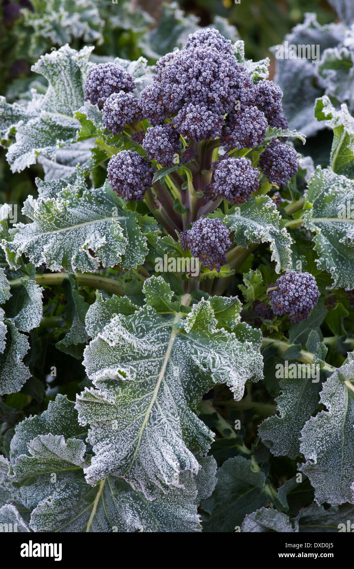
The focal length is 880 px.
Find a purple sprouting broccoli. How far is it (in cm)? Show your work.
Pixel: (208, 242)
Opposite edges: (195, 221), (222, 265)
Size in pixels = √((222 − 195)² + (265 − 221)²) = 52 px
Actual size ≈ 3.7 cm
Distance = focal length × actual size / size in pixels = 880 × 3.7 / 52 = 62.6 cm
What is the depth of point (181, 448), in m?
0.60
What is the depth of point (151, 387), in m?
0.62
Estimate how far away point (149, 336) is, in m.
0.63
